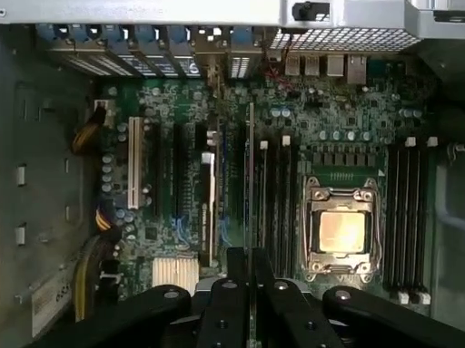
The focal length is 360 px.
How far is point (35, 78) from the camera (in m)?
0.237
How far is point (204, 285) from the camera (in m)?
0.115
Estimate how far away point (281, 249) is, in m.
0.342
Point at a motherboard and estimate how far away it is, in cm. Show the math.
Location: (306, 167)
Endpoints: (98, 171), (431, 184)
Apparent span = √((431 − 98)² + (184 − 171)²) = 333 px
Physical span ≈ 32.1 cm
Distance from the camera = focal length × physical span ÷ apparent span = 360 × 32.1 ÷ 333 = 34.7 cm
